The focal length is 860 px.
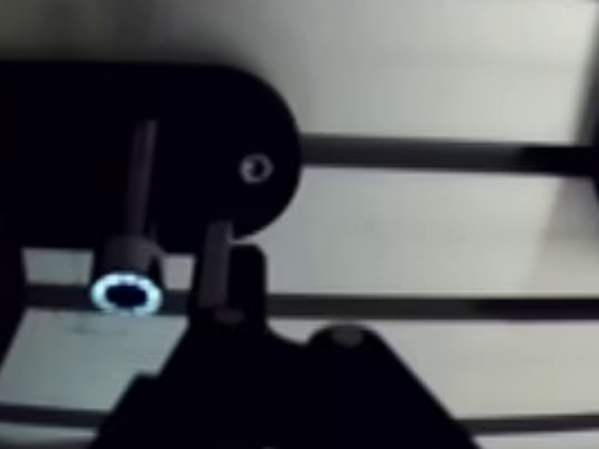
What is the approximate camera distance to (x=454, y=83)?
0.684 ft

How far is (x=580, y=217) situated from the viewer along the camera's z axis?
232mm

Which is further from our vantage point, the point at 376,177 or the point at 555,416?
the point at 555,416

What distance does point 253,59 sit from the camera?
20.3 cm

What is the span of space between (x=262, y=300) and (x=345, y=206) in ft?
0.254

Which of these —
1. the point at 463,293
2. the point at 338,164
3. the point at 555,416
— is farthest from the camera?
the point at 555,416

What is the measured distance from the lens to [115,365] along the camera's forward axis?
0.252m

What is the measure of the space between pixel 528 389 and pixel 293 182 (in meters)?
0.115

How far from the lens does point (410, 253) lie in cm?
23.5

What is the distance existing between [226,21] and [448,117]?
2.38 inches

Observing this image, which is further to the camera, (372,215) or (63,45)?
(372,215)

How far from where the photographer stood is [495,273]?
0.787 feet

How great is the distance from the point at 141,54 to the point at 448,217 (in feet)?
0.301

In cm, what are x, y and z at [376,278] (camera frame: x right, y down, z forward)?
(2.1, 1.5, 23.9)

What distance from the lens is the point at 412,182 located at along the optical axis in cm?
22.3

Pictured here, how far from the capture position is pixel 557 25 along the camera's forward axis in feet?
0.661

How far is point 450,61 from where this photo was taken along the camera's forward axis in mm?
205

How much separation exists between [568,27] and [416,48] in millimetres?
39

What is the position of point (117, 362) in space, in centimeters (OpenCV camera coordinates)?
(-5.4, 4.2, 25.2)

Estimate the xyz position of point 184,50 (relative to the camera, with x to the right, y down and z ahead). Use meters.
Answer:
(-0.027, -0.041, 0.200)

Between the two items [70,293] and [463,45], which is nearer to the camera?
[463,45]

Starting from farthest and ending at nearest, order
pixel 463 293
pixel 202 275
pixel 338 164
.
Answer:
pixel 463 293
pixel 338 164
pixel 202 275

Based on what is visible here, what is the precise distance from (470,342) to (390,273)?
0.038 m
